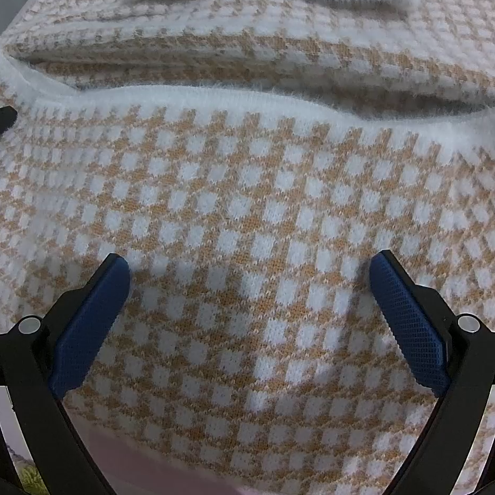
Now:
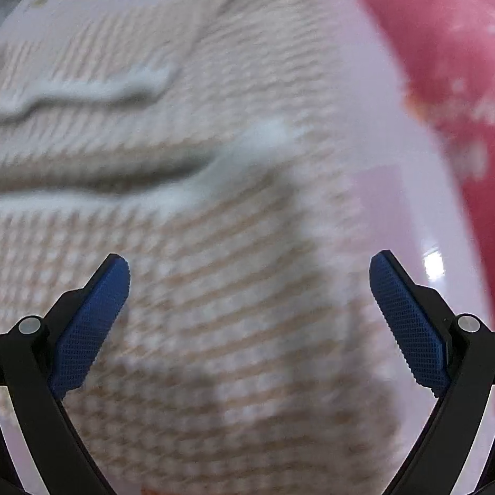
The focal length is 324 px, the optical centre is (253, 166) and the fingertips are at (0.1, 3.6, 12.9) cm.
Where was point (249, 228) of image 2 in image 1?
out of view
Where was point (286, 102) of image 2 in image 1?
out of view
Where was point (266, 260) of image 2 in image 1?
out of view
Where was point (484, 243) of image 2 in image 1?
out of view
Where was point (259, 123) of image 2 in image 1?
out of view
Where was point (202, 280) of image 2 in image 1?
[480, 239]
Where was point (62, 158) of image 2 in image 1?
[306, 45]
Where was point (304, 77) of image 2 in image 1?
out of view
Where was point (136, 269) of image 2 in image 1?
[413, 216]
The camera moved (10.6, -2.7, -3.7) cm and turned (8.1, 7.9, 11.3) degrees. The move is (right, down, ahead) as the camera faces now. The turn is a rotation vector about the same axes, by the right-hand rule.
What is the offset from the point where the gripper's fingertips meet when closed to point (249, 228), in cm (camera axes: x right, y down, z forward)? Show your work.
In image 1: out of view, so can't triangulate
Depth ≈ 14.5 cm
Right of the camera = (x − centre x) × depth ÷ focal length = (249 − 253) × 14.5 ÷ 324 = -0.2 cm
Down from the camera = (y − centre y) × depth ÷ focal length = (228 − 166) × 14.5 ÷ 324 = 2.8 cm
From the fingertips = (right, down, depth) − fingertips = (-0.2, 2.8, 14.5) − (0.1, 3.6, 12.9) = (-0.3, -0.8, 1.6) cm
Between the fingers? no
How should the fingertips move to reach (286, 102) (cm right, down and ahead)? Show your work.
In image 1: out of view, so can't triangulate
Depth ≈ 17.6 cm
Right of the camera = (x − centre x) × depth ÷ focal length = (286 − 253) × 17.6 ÷ 324 = 1.8 cm
Down from the camera = (y − centre y) × depth ÷ focal length = (102 − 166) × 17.6 ÷ 324 = -3.5 cm
From the fingertips = (right, down, depth) − fingertips = (1.8, -3.5, 17.6) − (0.1, 3.6, 12.9) = (1.7, -7.1, 4.7) cm
Between the fingers? no
